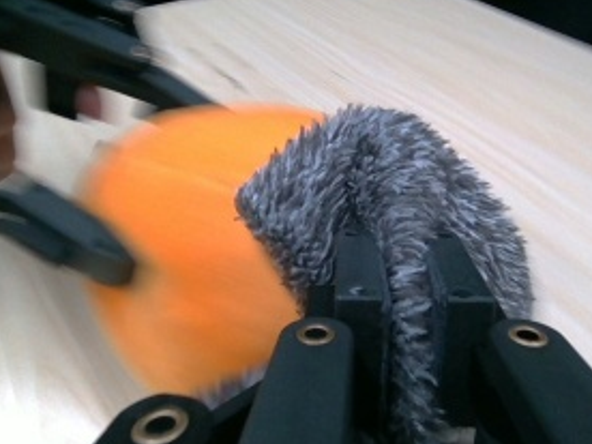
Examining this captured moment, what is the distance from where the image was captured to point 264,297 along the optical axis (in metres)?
0.120

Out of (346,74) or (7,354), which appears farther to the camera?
(346,74)

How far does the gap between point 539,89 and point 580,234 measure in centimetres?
18.3

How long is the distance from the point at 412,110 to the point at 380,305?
317 mm

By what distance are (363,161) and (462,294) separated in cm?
5.3

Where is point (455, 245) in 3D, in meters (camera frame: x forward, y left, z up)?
(0.090, -0.032, -0.005)

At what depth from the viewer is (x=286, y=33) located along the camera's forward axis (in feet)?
1.531

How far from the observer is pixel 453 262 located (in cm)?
8.3

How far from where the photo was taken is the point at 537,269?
24.3 centimetres

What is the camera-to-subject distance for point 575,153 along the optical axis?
31.8cm

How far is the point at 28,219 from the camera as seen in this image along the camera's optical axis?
0.438 feet

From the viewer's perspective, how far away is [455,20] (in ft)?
1.627

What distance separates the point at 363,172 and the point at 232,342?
5.4 cm

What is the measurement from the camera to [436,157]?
0.123 meters

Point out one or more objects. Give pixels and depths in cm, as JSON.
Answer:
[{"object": "round orange plush toy", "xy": [183, 256], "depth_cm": 12.7}]

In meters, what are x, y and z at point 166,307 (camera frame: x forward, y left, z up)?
(0.126, 0.033, -0.022)

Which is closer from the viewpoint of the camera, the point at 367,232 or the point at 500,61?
the point at 367,232

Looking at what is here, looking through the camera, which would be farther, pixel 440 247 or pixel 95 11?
pixel 95 11
